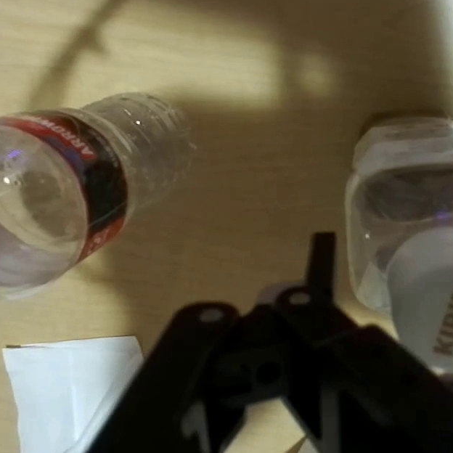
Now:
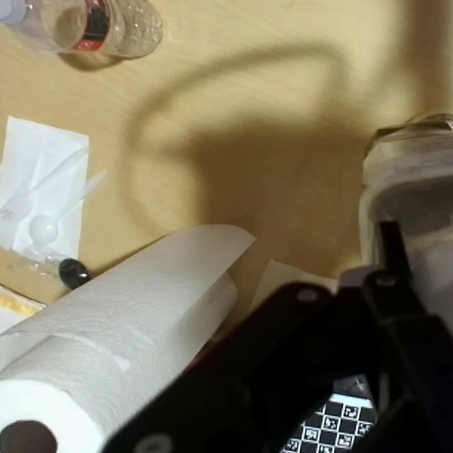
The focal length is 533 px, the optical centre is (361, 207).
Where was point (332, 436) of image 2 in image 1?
out of view
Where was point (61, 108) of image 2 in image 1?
[78, 309]
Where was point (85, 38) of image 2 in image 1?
[94, 228]
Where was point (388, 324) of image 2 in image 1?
on the gripper
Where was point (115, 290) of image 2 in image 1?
out of view
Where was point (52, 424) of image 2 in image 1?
out of view
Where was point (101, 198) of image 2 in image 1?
hidden
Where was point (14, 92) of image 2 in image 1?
out of view
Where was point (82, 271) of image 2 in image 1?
out of view
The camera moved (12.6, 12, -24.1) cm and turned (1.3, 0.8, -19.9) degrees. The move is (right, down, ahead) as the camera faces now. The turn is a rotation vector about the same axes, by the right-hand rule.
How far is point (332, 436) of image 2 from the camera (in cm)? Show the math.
Same point in image 1: out of view, so can't triangulate
Depth by eye ≈ 64.2 cm
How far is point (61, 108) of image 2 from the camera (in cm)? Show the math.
Same point in image 1: (78, 309)
Lens distortion: small
With the camera's turn undone = (78, 309) rotated by (-1.3, -0.8, 19.9) degrees = (48, 217)
Parallax in y = 217 - 108 = 109 px
Pixels from centre = 217 - 207 = 10 px
Depth = (focal length * move down - pixels from centre * move ahead) / parallax = (533 * 12 - 10 * (-24.1)) / 109 = (6396 - (-241)) / 109 = 6637 / 109 = 60.9 cm
